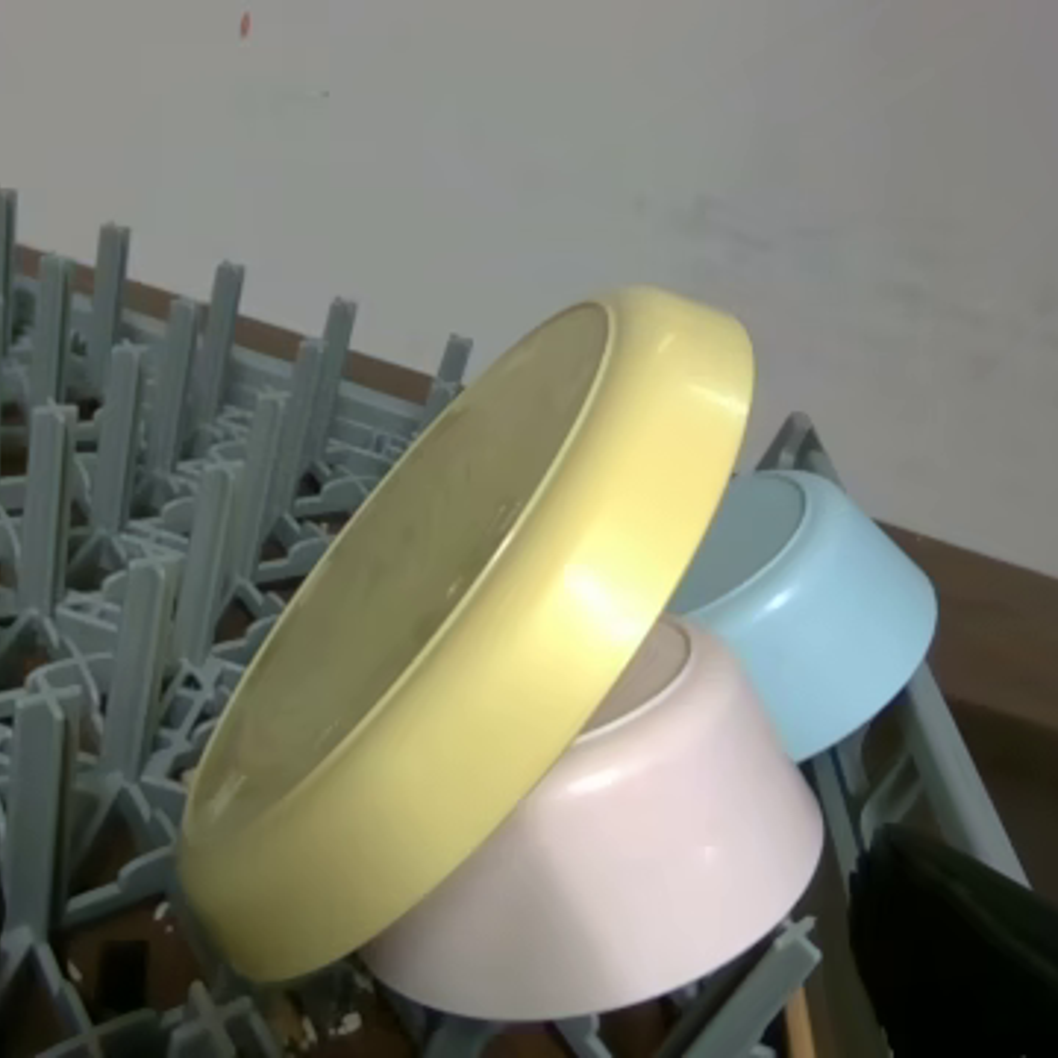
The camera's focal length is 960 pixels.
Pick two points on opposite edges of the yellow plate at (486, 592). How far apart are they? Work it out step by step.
Actual span ≈ 14.9 cm
Edges: (222, 948), (703, 307)
Apparent span = √((703 - 222)² + (948 - 307)²) = 801 px
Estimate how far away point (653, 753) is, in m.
0.192
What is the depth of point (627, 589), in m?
0.143
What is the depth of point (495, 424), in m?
0.219
